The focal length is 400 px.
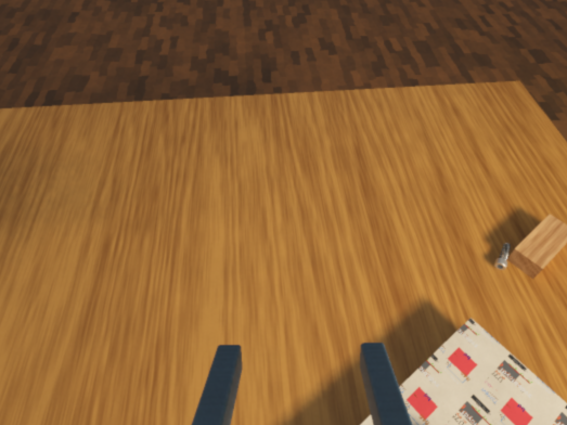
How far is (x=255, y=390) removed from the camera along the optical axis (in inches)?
14.57

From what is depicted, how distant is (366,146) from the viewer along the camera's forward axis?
22.48 inches

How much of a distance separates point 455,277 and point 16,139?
620 millimetres

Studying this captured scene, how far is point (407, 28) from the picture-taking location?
212.3 centimetres

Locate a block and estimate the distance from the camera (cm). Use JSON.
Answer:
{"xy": [541, 246], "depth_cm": 43.2}

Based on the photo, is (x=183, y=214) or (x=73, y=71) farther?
(x=73, y=71)

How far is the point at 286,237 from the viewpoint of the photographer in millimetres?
476

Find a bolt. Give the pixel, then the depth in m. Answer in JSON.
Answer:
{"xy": [502, 258], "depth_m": 0.436}

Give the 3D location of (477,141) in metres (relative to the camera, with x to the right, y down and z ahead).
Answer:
(0.285, -0.104, 0.574)

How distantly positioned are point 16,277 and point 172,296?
0.17 meters

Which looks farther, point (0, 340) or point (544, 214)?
point (544, 214)

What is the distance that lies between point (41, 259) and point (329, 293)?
325 mm

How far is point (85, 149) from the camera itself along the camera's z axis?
57.9cm

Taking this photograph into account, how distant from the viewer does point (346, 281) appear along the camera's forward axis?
0.44 meters

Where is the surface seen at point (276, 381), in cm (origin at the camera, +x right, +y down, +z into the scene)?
(-0.5, 15.8, 37.5)

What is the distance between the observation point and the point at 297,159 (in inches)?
21.93

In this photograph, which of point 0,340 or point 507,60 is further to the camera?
point 507,60

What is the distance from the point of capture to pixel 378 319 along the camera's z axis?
0.41 m

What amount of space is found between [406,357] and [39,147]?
553 millimetres
